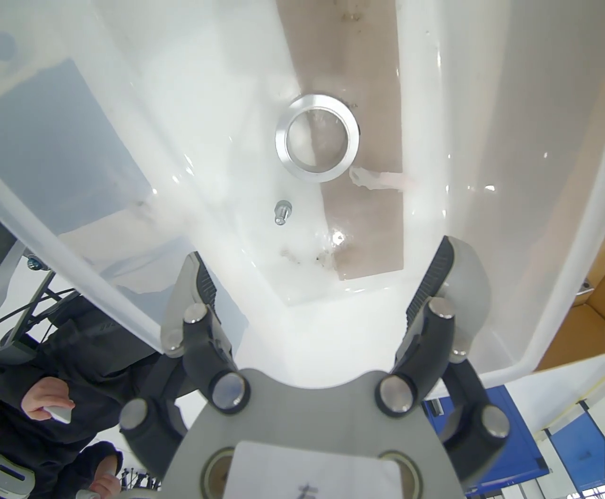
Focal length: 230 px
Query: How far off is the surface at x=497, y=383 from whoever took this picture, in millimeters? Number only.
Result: 148
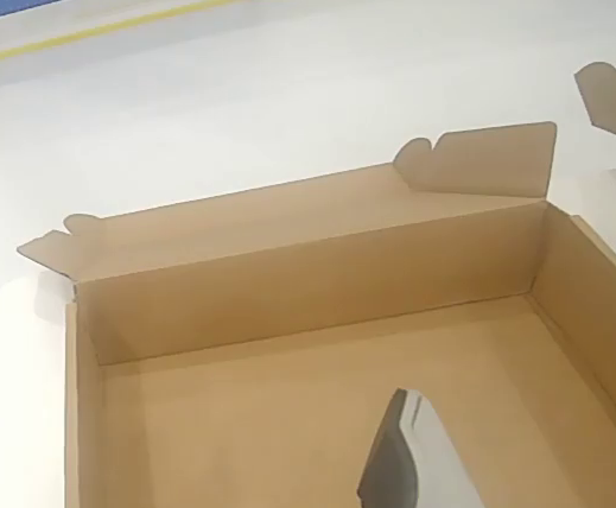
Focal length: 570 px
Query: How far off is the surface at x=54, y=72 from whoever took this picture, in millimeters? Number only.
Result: 2556
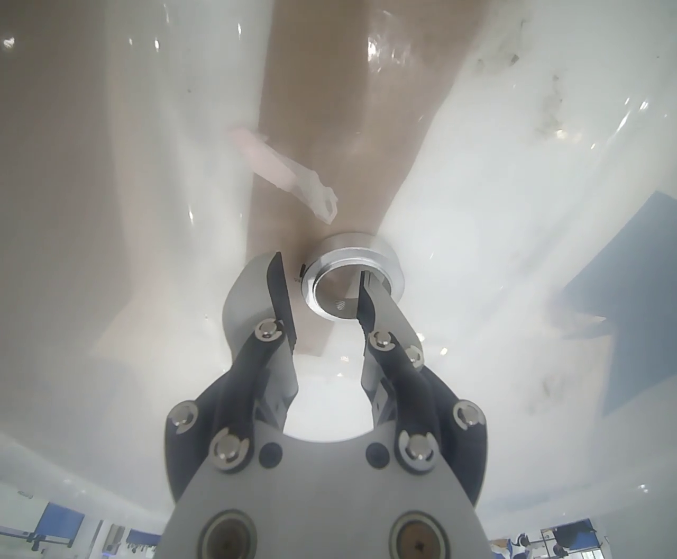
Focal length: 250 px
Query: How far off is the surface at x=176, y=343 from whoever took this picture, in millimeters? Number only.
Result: 183
